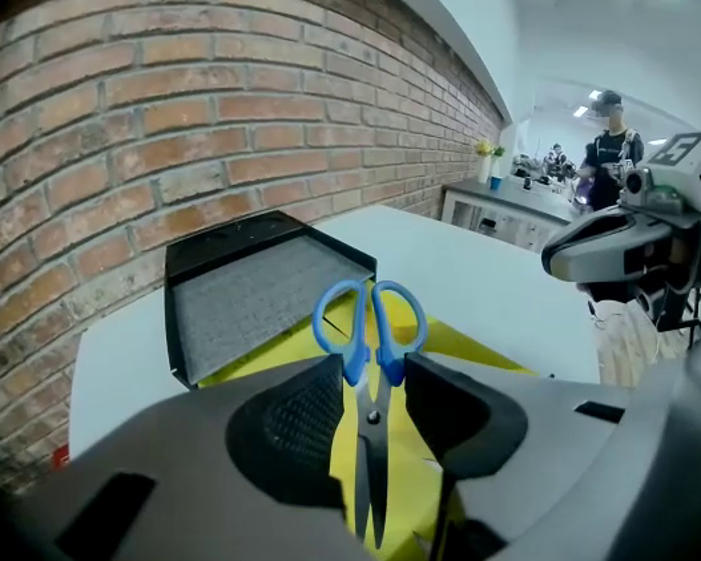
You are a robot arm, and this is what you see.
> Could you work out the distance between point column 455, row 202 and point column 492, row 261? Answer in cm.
78.1cm.
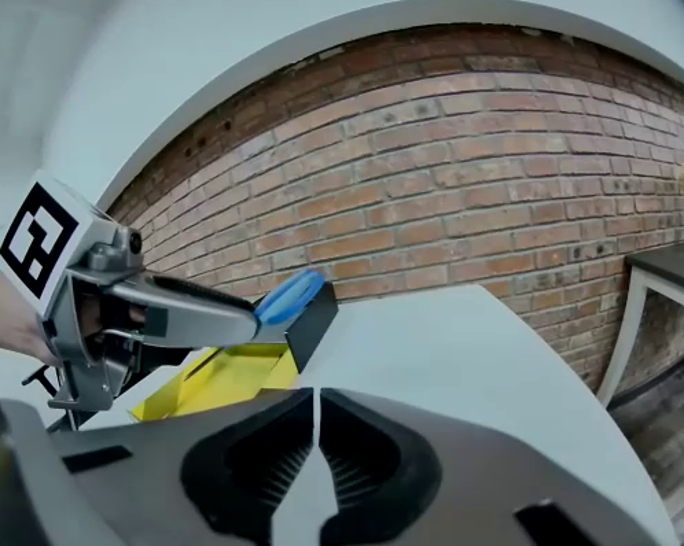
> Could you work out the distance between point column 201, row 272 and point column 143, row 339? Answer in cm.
71.2cm.
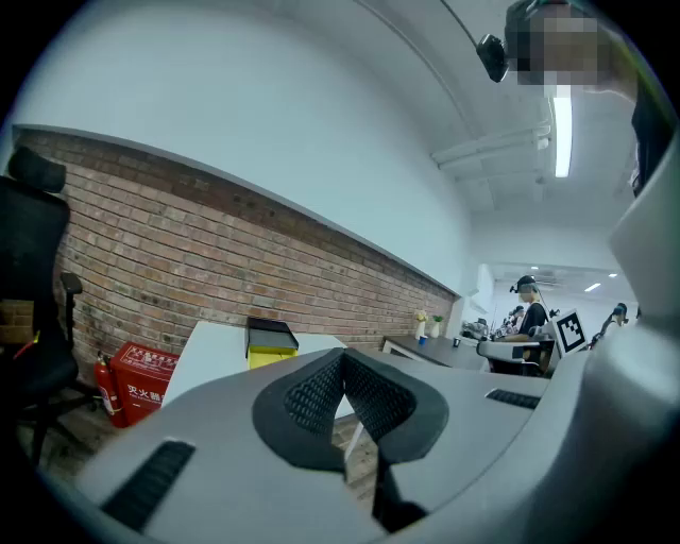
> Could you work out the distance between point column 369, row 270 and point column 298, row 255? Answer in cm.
56.4cm.
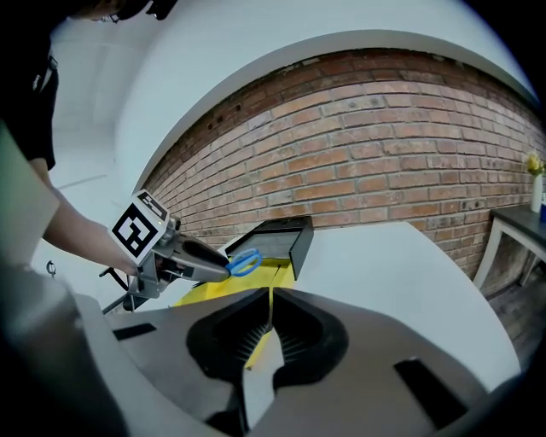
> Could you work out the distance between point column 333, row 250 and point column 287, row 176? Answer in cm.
32.7cm.
